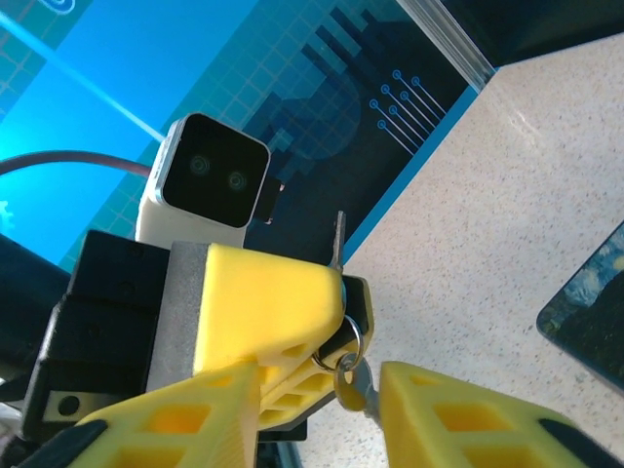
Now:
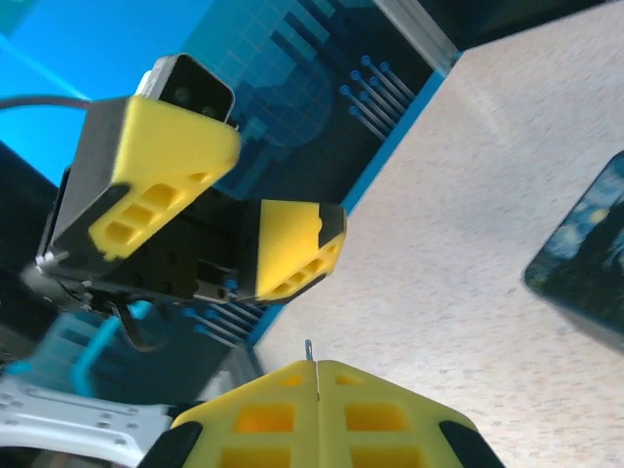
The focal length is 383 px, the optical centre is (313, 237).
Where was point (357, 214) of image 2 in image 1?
[380, 230]
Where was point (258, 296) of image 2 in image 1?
moved
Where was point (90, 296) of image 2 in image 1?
moved
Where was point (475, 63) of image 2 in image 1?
[510, 81]
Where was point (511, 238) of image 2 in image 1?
[533, 271]
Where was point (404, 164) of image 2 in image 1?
[430, 182]
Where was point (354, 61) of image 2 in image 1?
[384, 76]
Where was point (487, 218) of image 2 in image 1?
[509, 247]
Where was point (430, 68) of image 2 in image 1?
[463, 84]
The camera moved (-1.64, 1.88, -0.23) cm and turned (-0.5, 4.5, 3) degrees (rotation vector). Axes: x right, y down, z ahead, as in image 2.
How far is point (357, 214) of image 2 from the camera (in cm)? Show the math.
Same point in image 1: (380, 230)
Lens distortion: small
Without the rotation = (380, 230) rotated by (0.5, -4.5, -3) degrees = (349, 224)
Disparity in y = 224 - 214 = 10 px
Pixels from centre = 224 - 237 = -13 px
Depth = (focal length · move down - pixels from centre · move ahead) / disparity = (383 · 1.88 - (-13) · (-0.23)) / 10 = (720.04 - 2.99) / 10 = 717.05 / 10 = 71.7 cm
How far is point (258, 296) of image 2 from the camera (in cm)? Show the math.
Same point in image 1: it moved, so can't triangulate
Depth ≈ 20.5 cm
